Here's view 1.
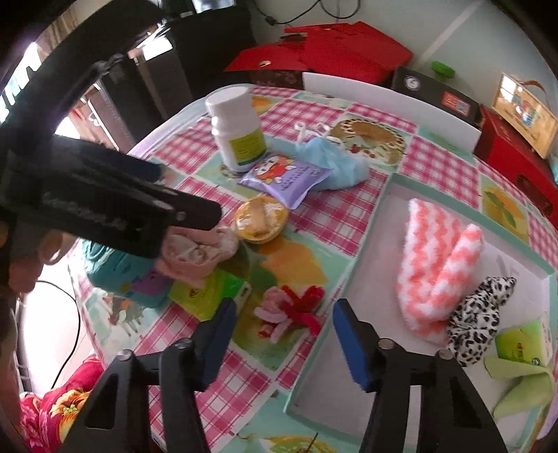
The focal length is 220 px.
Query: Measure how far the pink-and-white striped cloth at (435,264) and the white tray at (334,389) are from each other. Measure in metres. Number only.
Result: 0.122
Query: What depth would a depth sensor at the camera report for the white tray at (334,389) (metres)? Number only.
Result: 0.131
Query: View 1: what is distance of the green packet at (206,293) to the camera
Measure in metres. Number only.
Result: 0.163
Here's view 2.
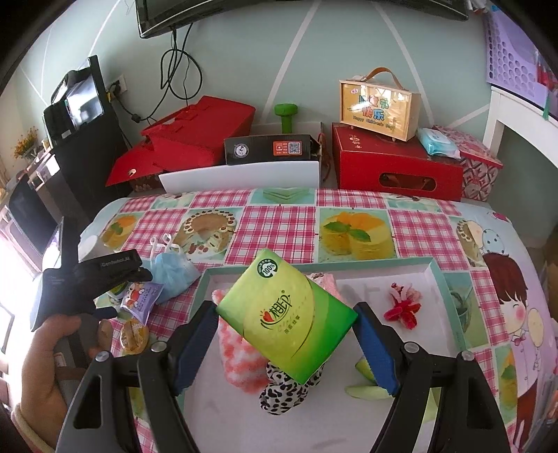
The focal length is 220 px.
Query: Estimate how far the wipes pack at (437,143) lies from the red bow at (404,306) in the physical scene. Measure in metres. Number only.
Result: 0.435
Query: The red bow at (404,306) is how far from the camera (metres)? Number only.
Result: 0.198
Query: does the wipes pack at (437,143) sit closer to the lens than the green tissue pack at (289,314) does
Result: No
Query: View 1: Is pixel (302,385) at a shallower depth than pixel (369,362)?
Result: No
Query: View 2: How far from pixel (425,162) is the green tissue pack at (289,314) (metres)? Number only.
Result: 0.488
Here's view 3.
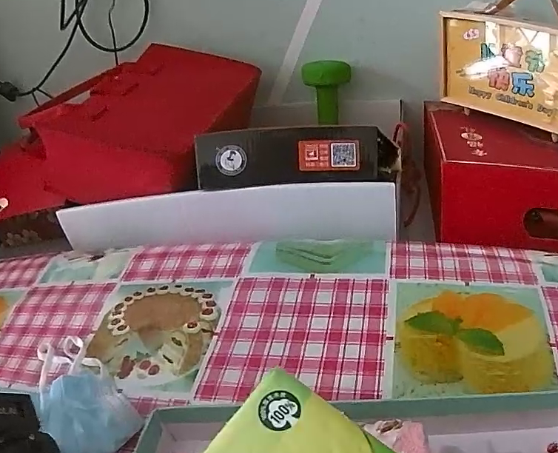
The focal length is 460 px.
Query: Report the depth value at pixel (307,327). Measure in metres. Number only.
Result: 0.321
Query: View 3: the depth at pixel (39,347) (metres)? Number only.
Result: 0.356
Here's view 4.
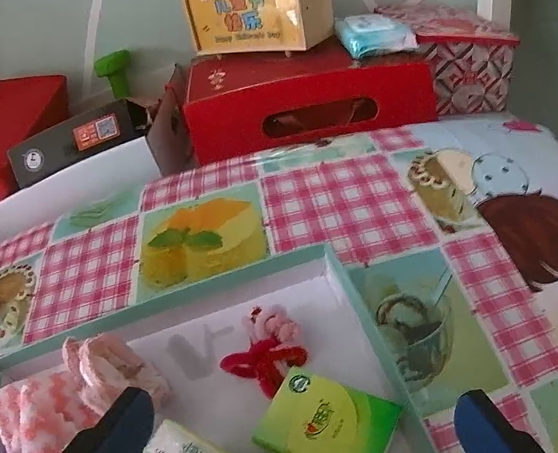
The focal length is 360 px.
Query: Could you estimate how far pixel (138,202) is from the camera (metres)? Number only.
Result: 0.356
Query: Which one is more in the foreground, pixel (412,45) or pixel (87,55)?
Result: pixel (412,45)
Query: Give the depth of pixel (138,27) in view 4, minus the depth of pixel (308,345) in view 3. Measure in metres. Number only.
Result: 0.260
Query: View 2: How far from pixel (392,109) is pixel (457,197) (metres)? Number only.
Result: 0.269
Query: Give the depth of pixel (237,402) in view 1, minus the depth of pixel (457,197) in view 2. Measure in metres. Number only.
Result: -0.261
